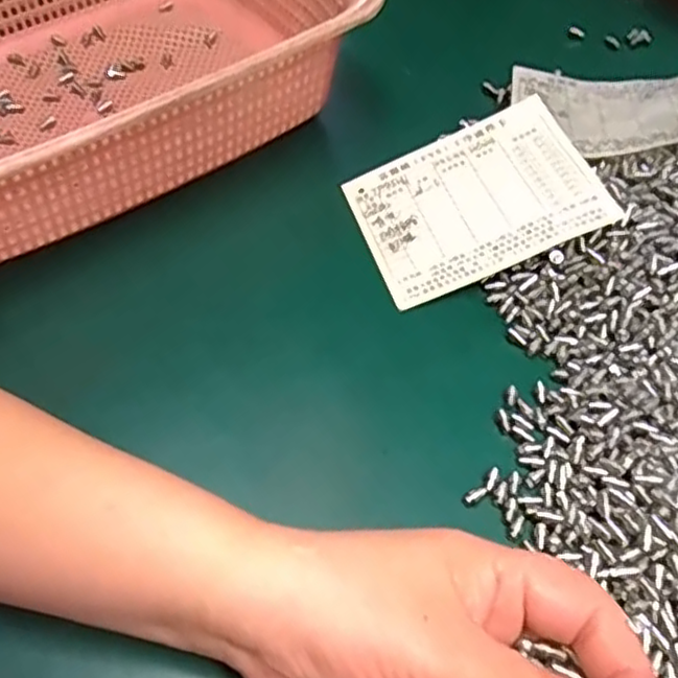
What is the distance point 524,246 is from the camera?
34.2 centimetres

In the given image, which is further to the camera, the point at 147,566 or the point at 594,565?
the point at 594,565

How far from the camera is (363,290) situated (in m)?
0.348

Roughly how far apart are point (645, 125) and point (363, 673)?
0.316 metres

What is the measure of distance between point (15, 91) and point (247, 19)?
0.510 feet

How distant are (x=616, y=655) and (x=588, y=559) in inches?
2.58

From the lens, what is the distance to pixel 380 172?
384 millimetres

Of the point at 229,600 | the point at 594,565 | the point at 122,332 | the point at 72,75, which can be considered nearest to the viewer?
the point at 229,600

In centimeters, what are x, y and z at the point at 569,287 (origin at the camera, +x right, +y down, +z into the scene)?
(10.5, -2.3, 34.1)

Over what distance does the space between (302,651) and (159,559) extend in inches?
2.00

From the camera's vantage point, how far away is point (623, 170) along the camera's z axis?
14.55 inches

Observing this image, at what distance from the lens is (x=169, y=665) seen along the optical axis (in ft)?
0.782

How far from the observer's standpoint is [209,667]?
24.0 cm

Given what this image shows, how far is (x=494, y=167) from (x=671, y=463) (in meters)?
0.167

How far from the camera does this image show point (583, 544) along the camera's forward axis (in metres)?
0.273

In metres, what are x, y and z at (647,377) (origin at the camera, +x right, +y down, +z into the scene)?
(0.128, 0.017, 0.311)

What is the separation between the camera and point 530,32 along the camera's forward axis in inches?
26.29

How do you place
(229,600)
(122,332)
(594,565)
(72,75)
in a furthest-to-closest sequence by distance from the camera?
(72,75) → (122,332) → (594,565) → (229,600)

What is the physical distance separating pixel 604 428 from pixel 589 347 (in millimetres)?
43

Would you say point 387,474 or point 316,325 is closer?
point 387,474

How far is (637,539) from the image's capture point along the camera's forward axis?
0.271 m

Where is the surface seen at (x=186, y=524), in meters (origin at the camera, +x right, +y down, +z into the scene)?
(-0.048, 0.059, 0.216)

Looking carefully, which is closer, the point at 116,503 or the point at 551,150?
the point at 116,503
